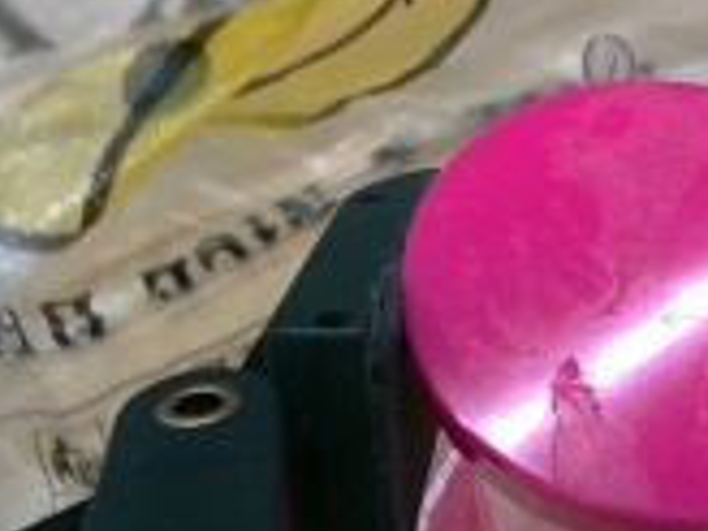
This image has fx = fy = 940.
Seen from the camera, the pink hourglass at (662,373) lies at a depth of 2.7 inches.
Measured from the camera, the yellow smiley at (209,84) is 7.6 inches away.
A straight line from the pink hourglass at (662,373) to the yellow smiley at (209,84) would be 5.5 inches long.
